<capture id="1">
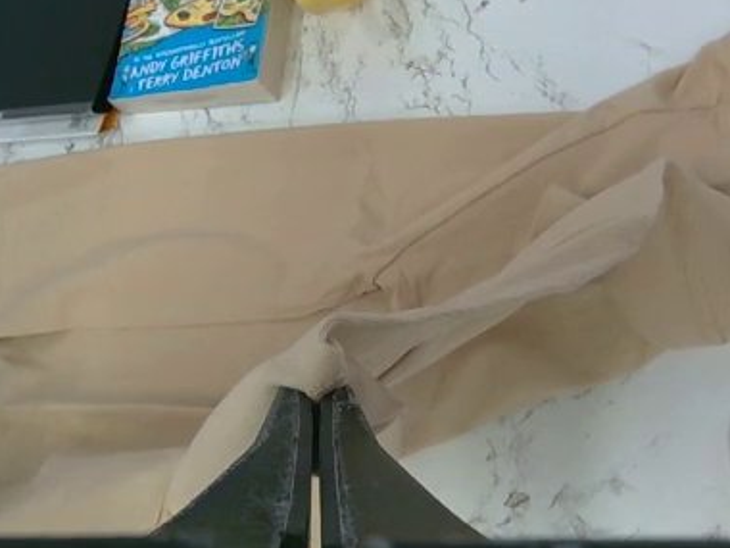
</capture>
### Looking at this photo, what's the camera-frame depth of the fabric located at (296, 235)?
Estimated at 47.5 cm.

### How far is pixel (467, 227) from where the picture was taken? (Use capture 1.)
I'd estimate 43.2 cm.

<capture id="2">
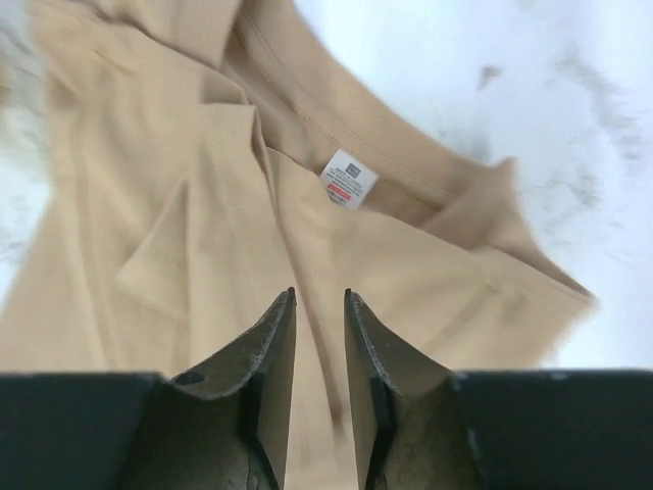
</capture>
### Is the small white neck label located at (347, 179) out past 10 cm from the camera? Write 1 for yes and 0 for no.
1

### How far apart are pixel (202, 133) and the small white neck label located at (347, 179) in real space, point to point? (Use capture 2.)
That's roughly 7.6 cm.

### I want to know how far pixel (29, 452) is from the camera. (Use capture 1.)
Its depth is about 50.3 cm.

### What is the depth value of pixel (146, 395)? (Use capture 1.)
It's roughly 48.4 cm from the lens.

